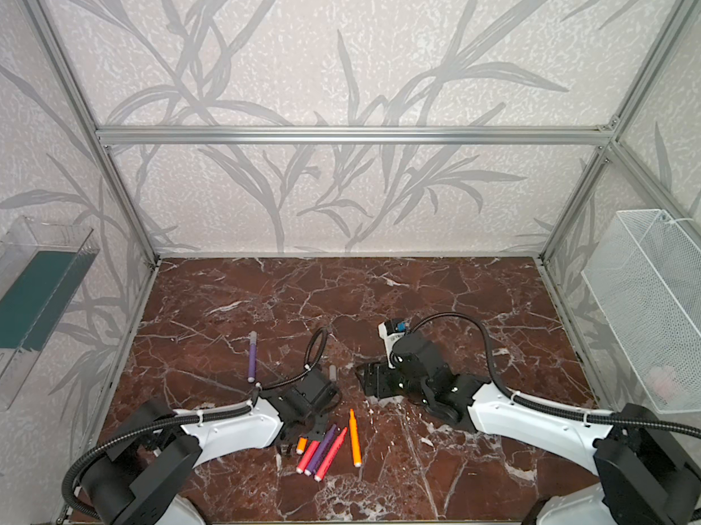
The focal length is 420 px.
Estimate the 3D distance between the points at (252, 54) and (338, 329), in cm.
65.3
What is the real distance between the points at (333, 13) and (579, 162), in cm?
70.5
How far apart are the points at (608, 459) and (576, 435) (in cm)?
4.7
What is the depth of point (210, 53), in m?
0.850
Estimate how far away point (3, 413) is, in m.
0.733
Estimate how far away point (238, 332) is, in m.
1.067
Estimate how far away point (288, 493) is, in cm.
82.2
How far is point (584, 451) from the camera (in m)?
0.476
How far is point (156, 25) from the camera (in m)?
0.810
